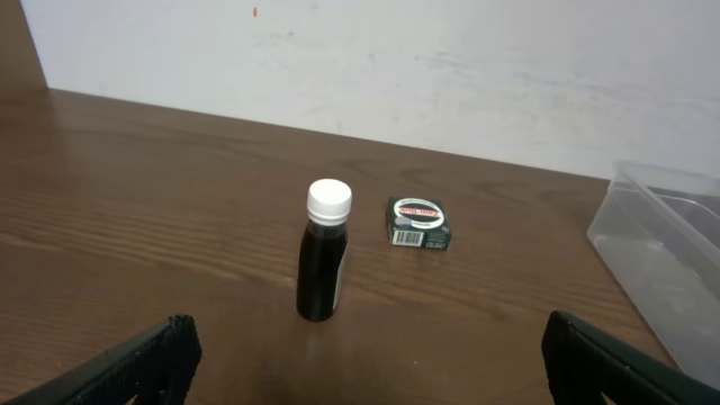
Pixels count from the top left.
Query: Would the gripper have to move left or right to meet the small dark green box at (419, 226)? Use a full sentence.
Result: The small dark green box is positioned to the gripper's right.
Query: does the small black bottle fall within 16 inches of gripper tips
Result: yes
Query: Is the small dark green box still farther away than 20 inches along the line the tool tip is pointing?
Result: no
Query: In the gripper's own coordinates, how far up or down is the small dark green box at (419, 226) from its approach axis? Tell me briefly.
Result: Shift 4.6 inches down.
